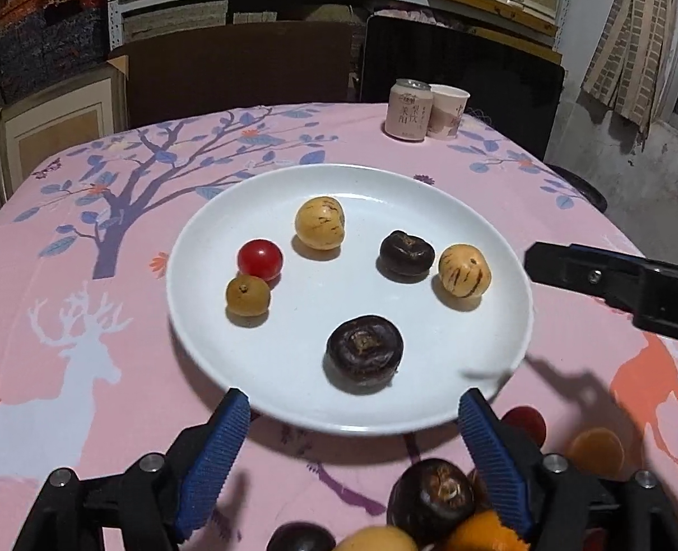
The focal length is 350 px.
(1) Between the spot at pixel (119, 438) and the spot at pixel (571, 102), which is nearer the lens?
Solution: the spot at pixel (119, 438)
(2) Between the spot at pixel (181, 255) and the spot at pixel (520, 158), which is nearer the lens?
Solution: the spot at pixel (181, 255)
(3) Between the spot at pixel (320, 166) and the spot at pixel (98, 458), which is nearer the lens?
Solution: the spot at pixel (98, 458)
